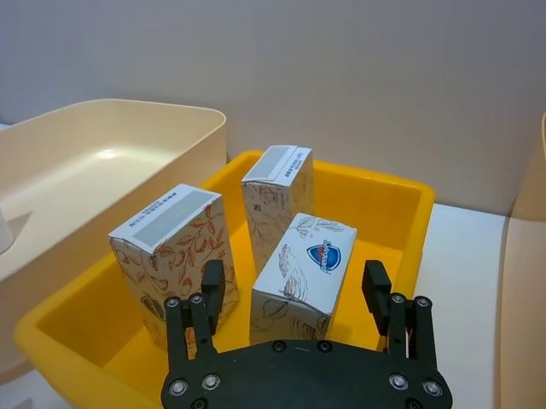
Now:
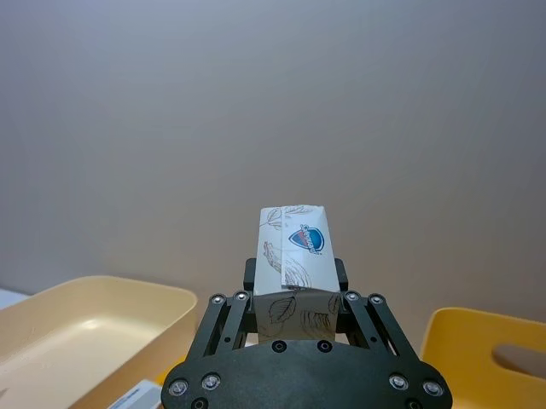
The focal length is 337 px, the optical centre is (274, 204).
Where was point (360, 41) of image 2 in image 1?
out of view
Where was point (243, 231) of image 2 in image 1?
[280, 20]
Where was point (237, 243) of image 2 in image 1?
[272, 39]
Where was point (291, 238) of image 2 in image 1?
moved
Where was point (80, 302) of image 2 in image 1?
[90, 129]
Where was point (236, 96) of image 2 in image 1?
out of view
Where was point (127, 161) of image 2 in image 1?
out of view
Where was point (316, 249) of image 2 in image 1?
moved
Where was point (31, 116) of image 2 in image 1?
out of view
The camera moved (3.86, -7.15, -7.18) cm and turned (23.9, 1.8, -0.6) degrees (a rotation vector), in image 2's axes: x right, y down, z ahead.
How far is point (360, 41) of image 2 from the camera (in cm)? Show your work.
Same point in image 1: out of view, so can't triangulate
Depth ≈ 36.7 cm
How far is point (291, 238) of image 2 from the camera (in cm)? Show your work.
Same point in image 1: it moved, so can't triangulate
Depth ≈ 15.8 cm
